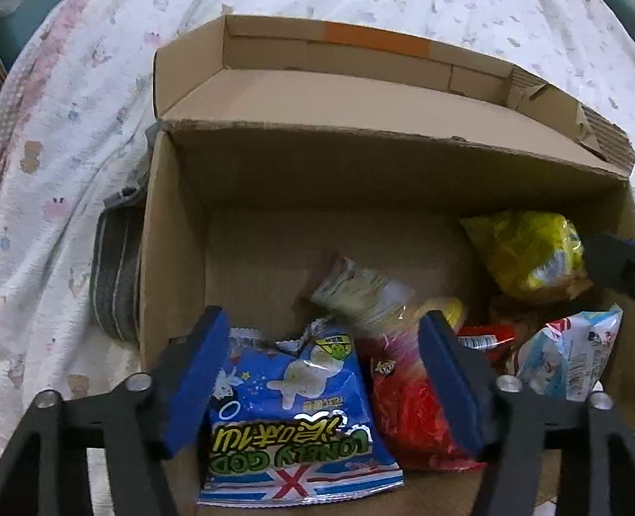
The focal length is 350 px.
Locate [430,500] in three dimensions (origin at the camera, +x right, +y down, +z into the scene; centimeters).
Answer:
(5.8, 13.1, 14.3)

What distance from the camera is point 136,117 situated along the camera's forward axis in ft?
0.916

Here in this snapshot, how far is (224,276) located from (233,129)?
109 mm

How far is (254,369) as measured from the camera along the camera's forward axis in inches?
6.39

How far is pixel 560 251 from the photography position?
0.170m

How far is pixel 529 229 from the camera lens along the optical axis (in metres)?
0.189

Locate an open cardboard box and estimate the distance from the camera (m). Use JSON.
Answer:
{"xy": [377, 181], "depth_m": 0.172}

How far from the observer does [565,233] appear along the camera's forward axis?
0.575 ft

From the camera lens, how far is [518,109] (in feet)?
0.885

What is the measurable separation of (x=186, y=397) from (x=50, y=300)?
0.210m

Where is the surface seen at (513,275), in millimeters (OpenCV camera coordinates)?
(124, 13, 194)

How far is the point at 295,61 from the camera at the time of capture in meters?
0.253

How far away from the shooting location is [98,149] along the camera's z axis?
0.808 ft

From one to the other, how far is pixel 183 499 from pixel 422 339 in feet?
0.401

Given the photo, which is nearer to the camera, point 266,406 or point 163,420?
point 163,420

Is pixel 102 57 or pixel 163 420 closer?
pixel 163 420

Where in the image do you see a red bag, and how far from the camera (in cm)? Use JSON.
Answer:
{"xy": [405, 404], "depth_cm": 16.6}

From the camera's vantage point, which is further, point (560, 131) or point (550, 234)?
point (560, 131)

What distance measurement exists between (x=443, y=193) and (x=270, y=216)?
0.108 metres

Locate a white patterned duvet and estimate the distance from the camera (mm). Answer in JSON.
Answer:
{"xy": [377, 1], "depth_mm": 402}

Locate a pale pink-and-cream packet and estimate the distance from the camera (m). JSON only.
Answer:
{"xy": [366, 292], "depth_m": 0.206}
